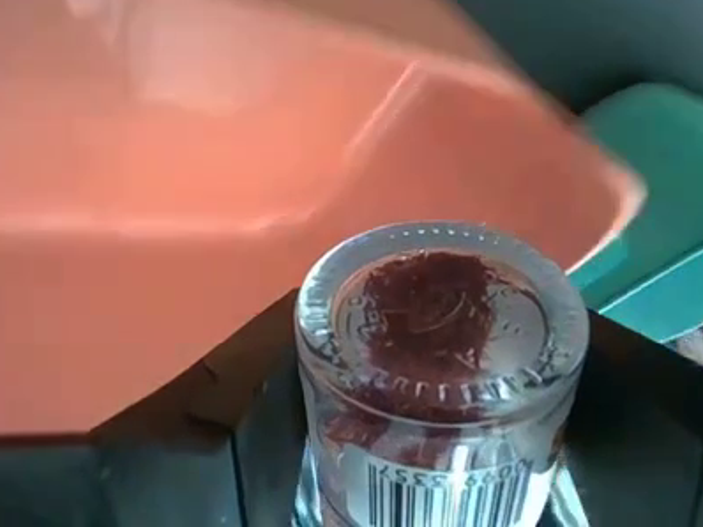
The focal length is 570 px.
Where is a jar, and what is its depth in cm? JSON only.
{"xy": [440, 317], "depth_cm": 8.1}
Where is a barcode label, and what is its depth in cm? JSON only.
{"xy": [410, 497], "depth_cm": 7.6}
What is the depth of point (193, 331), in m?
0.181
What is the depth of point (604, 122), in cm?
23.2
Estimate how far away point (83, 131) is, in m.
0.152
